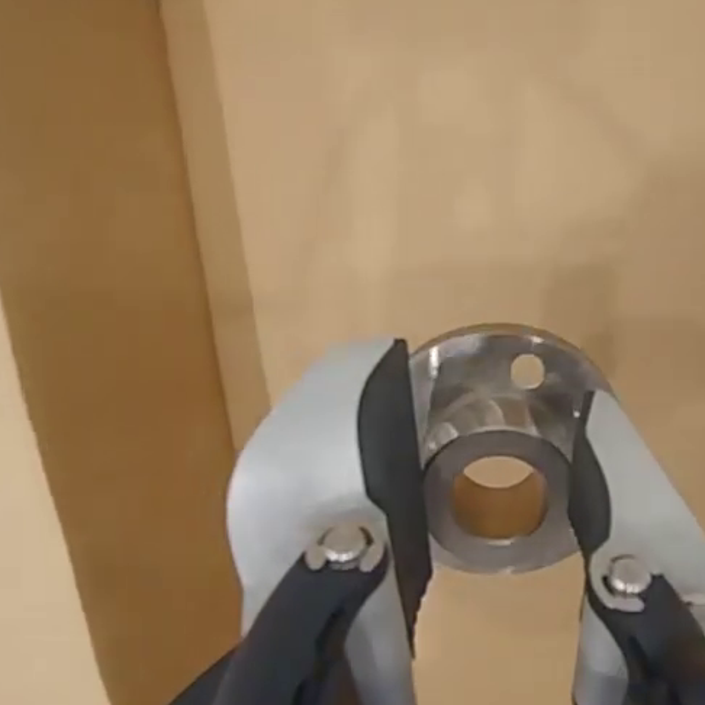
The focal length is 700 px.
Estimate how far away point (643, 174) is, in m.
0.184
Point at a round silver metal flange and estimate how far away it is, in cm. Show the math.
Pixel: (499, 389)
Opposite edges: (504, 325), (530, 570)
Span in pixels = √((530 − 504)² + (570 − 325)²) = 246 px
Real span ≈ 5.0 cm
Depth = focal length × real span / span in pixels = 700 × 5.0 / 246 = 14.2 cm
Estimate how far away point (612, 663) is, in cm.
9.1
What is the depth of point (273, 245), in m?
0.212
